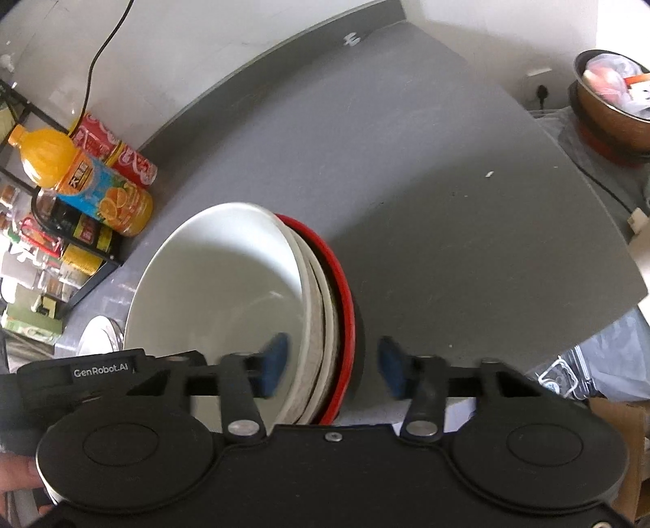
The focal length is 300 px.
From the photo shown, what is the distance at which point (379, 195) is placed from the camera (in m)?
0.243

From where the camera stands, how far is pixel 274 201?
0.294 meters

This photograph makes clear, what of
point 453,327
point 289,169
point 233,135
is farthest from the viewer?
point 233,135

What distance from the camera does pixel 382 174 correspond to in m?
0.250

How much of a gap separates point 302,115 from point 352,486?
0.370 meters

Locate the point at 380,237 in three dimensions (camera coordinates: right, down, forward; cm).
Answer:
(3.6, -2.3, 22.9)

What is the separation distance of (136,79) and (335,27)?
31.7 centimetres

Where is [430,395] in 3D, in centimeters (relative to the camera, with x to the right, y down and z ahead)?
(2.5, 3.3, 7.0)

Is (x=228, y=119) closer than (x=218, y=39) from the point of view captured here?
No

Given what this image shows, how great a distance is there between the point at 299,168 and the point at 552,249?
243 mm

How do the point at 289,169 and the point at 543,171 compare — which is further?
the point at 289,169

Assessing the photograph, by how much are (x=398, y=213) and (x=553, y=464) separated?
0.686 feet

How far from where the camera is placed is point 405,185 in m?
0.236

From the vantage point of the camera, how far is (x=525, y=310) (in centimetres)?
16.6

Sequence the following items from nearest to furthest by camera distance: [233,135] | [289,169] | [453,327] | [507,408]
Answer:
[507,408], [453,327], [289,169], [233,135]

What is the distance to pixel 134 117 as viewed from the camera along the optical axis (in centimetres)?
38.6

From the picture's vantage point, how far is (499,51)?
0.412 meters

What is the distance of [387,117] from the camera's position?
0.274 m

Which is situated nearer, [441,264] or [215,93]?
[441,264]

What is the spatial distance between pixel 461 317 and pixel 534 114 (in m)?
0.540

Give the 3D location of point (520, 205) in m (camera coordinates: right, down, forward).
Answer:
(0.138, -0.046, 0.188)

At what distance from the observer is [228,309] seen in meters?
0.202

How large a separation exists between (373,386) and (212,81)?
1.562 feet
